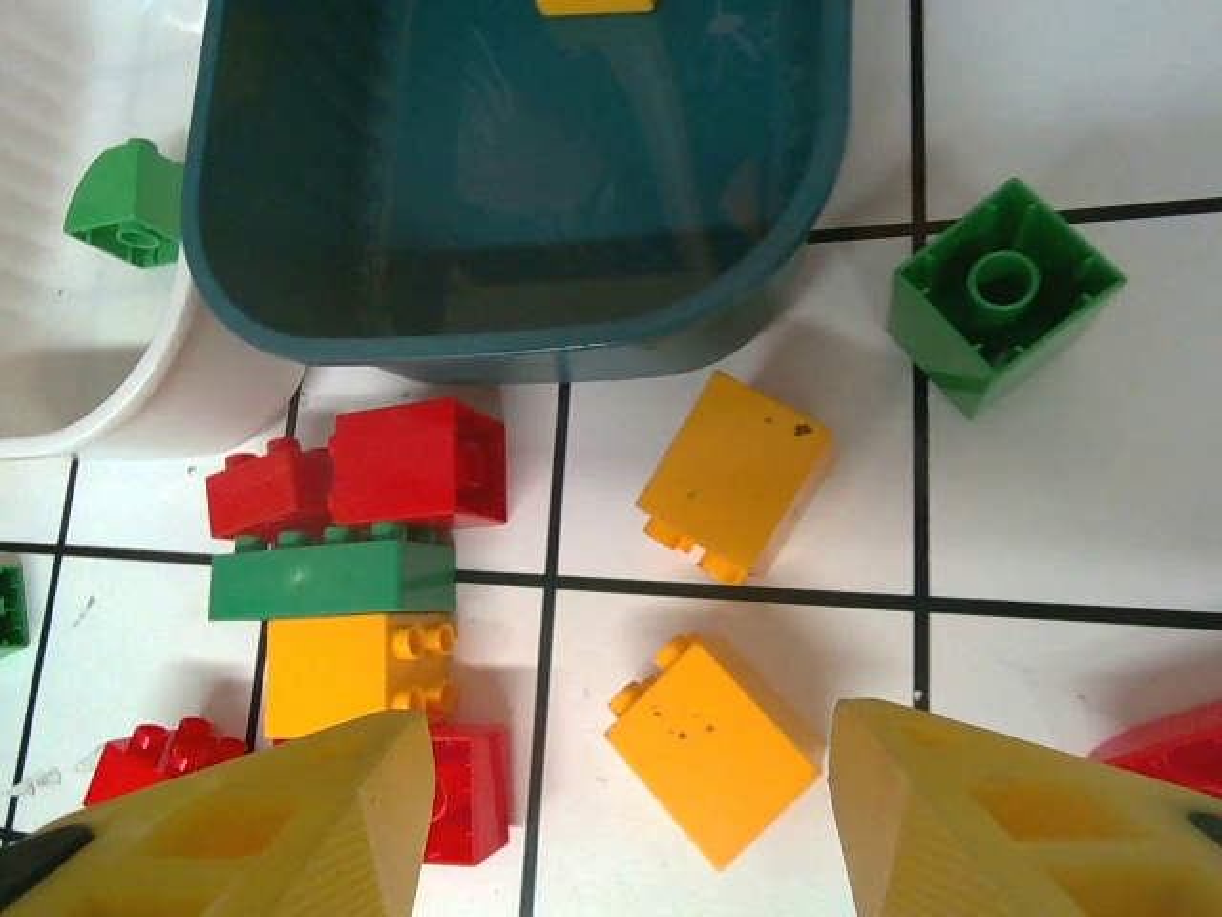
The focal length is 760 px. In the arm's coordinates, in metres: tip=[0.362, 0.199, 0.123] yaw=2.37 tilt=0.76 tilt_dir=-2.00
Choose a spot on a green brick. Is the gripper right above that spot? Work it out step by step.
Green brick: at (384, 568)
Spot straight below the gripper: (736, 704)
Gap right in the image ≈ -0.091 m
Gap up in the image ≈ 0.034 m
Image right, in the arm's axes = (cos(yaw), sin(yaw)) = (cos(2.37), sin(2.37)) = (-0.717, 0.697)
Image up, in the arm's axes = (-sin(yaw), cos(yaw)) = (-0.697, -0.717)
Move = gap right × image right + gap up × image up = -0.091 × (-0.717, 0.697) + 0.034 × (-0.697, -0.717) = (0.042, -0.088) m
New position = tip + move = (0.362, 0.199) + (0.042, -0.088) = (0.404, 0.111) m
Length of the move = √(0.042² + (-0.088)²) = 0.098 m
Lined up (within 0.02 m)? 0.098 ≥ 0.02, so no
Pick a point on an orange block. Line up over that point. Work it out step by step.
Orange block: at (715, 744)
Spot straight below the gripper: (736, 704)
Gap right in the image ≈ -0.005 m
Gap up in the image ≈ -0.009 m
Image right, in the arm's axes = (cos(yaw), sin(yaw)) = (cos(2.37), sin(2.37)) = (-0.717, 0.697)
Image up, in the arm's axes = (-sin(yaw), cos(yaw)) = (-0.697, -0.717)
Move = gap right × image right + gap up × image up = -0.005 × (-0.717, 0.697) + (-0.009) × (-0.697, -0.717) = (0.010, 0.003) m
New position = tip + move = (0.362, 0.199) + (0.010, 0.003) = (0.372, 0.202) m
Length of the move = √(0.010² + 0.003²) = 0.010 m
Lined up to begin with (within 0.02 m)? 0.010 < 0.02, so yes
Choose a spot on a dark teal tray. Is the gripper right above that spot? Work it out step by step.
Dark teal tray: at (443, 190)
Spot straight below the gripper: (736, 704)
Gap right in the image ≈ -0.090 m
Gap up in the image ≈ 0.159 m
Image right, in the arm's axes = (cos(yaw), sin(yaw)) = (cos(2.37), sin(2.37)) = (-0.717, 0.697)
Image up, in the arm's axes = (-sin(yaw), cos(yaw)) = (-0.697, -0.717)
Move = gap right × image right + gap up × image up = -0.090 × (-0.717, 0.697) + 0.159 × (-0.697, -0.717) = (-0.046, -0.177) m
New position = tip + move = (0.362, 0.199) + (-0.046, -0.177) = (0.316, 0.022) m
Length of the move = √((-0.046)² + (-0.177)²) = 0.183 m
Lined up (within 0.02 m)? 0.183 ≥ 0.02, so no
